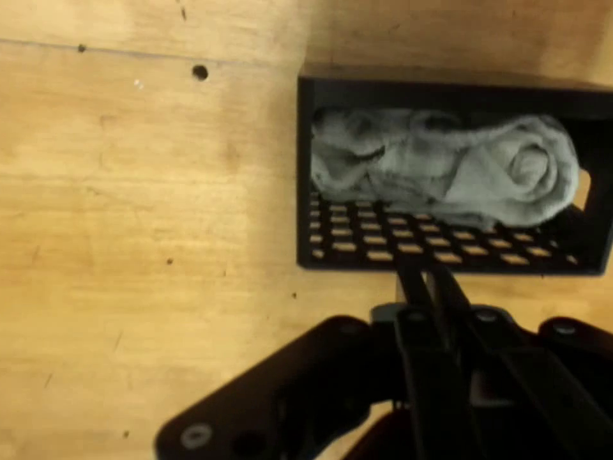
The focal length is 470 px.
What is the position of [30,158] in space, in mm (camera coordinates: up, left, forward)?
(46, 178, 317)

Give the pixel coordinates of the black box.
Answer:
[472,93]

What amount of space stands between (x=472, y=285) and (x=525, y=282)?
4.2cm

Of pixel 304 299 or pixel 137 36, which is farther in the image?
pixel 304 299

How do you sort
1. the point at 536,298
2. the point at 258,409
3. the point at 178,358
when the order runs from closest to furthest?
the point at 258,409 → the point at 536,298 → the point at 178,358

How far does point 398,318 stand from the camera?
125mm

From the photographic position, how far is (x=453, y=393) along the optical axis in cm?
8.8

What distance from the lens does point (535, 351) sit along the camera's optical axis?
10.0cm

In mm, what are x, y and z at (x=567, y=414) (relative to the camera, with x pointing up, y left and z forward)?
(-33, -46, 80)

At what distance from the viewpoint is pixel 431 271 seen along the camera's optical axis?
16.7cm

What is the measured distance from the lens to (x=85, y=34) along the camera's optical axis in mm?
288

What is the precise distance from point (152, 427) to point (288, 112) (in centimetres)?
28.7

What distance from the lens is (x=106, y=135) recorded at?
1.019 feet

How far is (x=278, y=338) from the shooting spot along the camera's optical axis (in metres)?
0.369

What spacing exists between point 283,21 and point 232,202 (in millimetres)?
120

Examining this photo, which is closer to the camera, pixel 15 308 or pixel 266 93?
pixel 266 93

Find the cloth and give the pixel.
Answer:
(504, 170)

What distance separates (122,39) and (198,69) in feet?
0.151

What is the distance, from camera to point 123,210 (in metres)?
0.330
